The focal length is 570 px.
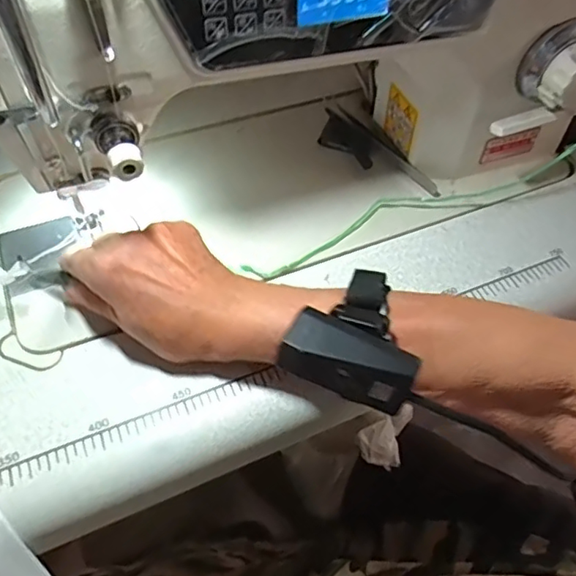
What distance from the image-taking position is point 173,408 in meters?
0.355

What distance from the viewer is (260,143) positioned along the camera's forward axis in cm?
50.4

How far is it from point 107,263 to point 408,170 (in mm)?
253

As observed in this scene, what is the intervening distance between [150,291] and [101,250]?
0.037 metres

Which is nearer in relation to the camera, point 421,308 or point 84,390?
point 421,308

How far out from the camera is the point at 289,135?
502 mm

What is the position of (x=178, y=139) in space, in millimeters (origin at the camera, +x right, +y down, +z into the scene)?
(-94, -130, 504)

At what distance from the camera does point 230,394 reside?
14.21 inches

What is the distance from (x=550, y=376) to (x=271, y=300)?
163mm

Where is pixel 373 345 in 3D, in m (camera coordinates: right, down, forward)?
(0.044, 0.029, 0.289)

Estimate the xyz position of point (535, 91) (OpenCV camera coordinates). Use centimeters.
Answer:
(18.1, -14.4, 40.0)

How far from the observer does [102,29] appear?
0.280 metres

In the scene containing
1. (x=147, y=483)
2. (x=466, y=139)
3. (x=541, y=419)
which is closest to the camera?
(x=541, y=419)

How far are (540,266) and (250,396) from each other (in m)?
0.239

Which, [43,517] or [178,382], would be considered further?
[178,382]

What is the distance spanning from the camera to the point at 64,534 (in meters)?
0.333

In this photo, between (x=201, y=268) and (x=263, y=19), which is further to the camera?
(x=201, y=268)

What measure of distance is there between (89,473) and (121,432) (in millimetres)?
27

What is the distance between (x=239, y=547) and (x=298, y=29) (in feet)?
1.894

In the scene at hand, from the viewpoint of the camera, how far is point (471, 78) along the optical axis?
1.279 feet

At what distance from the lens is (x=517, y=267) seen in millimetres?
417

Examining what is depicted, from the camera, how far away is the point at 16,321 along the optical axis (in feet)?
1.284

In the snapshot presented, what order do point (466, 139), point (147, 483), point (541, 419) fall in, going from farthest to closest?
point (466, 139) > point (147, 483) > point (541, 419)
